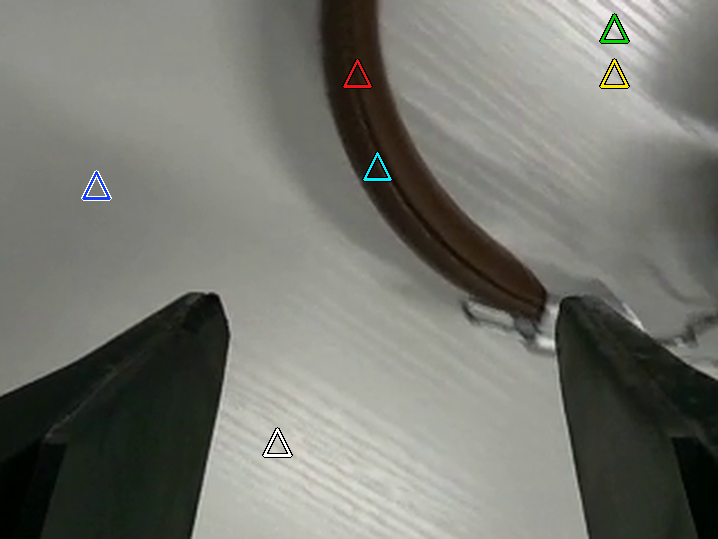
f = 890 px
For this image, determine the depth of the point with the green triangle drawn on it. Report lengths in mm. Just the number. 223
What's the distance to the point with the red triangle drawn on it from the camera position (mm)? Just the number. 189
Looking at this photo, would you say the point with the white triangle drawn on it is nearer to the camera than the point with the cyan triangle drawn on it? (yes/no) no
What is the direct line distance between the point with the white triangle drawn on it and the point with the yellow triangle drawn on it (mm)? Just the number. 134
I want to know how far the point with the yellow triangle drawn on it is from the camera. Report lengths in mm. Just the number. 227
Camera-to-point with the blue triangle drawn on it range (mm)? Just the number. 214
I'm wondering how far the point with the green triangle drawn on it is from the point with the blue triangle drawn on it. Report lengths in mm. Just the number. 136
